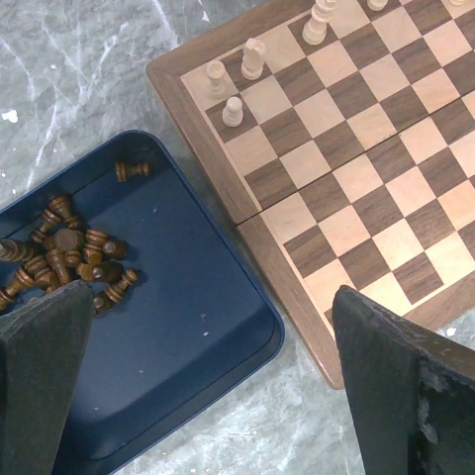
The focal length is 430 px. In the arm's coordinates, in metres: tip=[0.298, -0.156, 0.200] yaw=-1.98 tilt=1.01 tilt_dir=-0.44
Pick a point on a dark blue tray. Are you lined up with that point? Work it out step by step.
Dark blue tray: pixel (193, 332)
Going straight down, the gripper lands at: (208, 291)
Error right in the picture: about -0.012 m
Error up in the picture: about -0.031 m
Picture right, in the arm's axes = (cos(yaw), sin(yaw)) = (cos(-1.98), sin(-1.98)) = (-0.398, -0.917)
Picture up, in the arm's axes = (-sin(yaw), cos(yaw)) = (0.917, -0.398)
Move = error right * picture right + error up * picture up = -0.012 * (-0.398, -0.917) + (-0.031) * (0.917, -0.398) = (-0.024, 0.023) m
New position = tip + move = (0.298, -0.156) + (-0.024, 0.023) = (0.274, -0.133) m
Distance to move = sqrt((-0.024)^2 + 0.023^2) = 0.033 m
Lined up (within 0.02 m)? 0.033 >= 0.02, so no
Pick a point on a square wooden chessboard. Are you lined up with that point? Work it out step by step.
Square wooden chessboard: pixel (412, 170)
Going straight down, the gripper lands at: (208, 291)
Error right in the picture: about 0.156 m
Error up in the picture: about 0.095 m
Picture right, in the arm's axes = (cos(yaw), sin(yaw)) = (cos(-1.98), sin(-1.98)) = (-0.398, -0.917)
Picture up, in the arm's axes = (-sin(yaw), cos(yaw)) = (0.917, -0.398)
Move = error right * picture right + error up * picture up = 0.156 * (-0.398, -0.917) + 0.095 * (0.917, -0.398) = (0.025, -0.181) m
New position = tip + move = (0.298, -0.156) + (0.025, -0.181) = (0.323, -0.337) m
Distance to move = sqrt(0.025^2 + (-0.181)^2) = 0.183 m
Lined up (within 0.02 m)? 0.183 >= 0.02, so no
